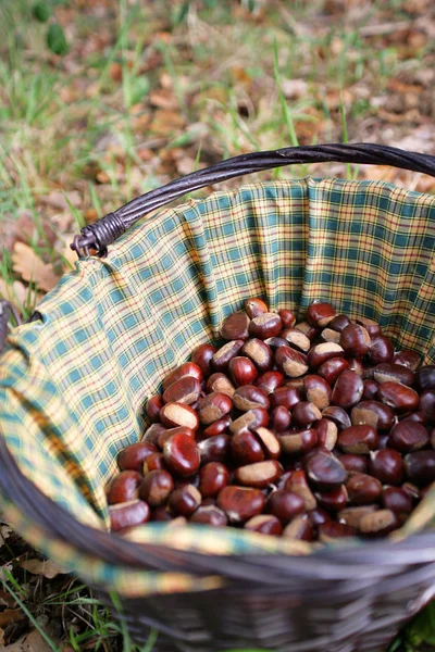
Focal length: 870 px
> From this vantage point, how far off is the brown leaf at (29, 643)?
The camera is 0.557 meters from the brown leaf at (29, 643).
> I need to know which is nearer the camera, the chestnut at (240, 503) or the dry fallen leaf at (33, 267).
The chestnut, by the look of it.
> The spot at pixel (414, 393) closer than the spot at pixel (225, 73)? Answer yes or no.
yes
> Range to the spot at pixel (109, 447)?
The camera is 0.587 meters from the spot at pixel (109, 447).
